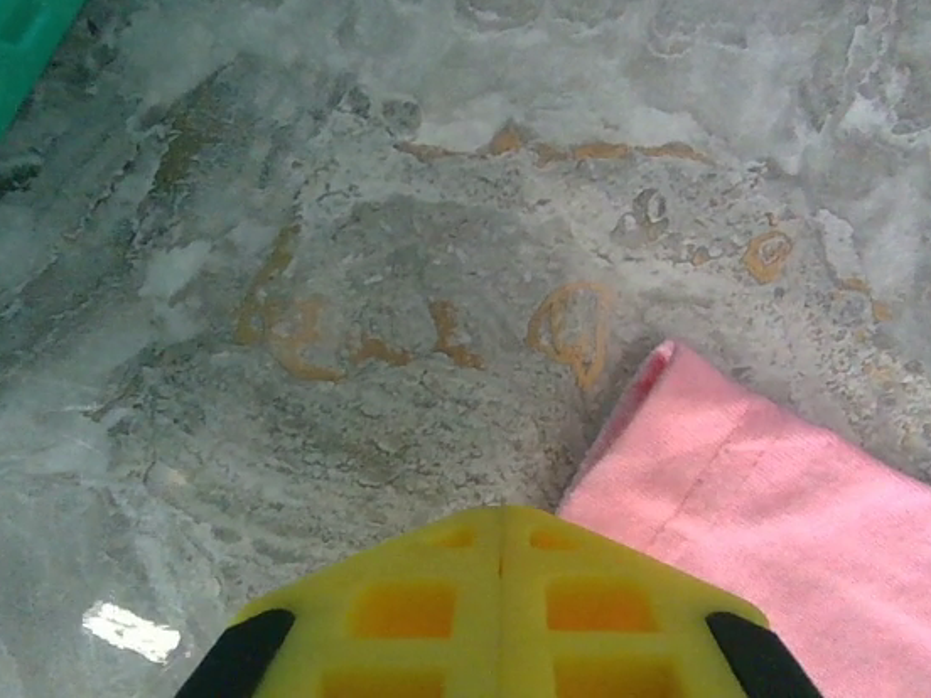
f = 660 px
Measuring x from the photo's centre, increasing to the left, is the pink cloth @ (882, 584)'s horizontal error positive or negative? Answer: Negative.
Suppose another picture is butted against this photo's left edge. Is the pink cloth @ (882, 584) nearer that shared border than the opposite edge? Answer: No.
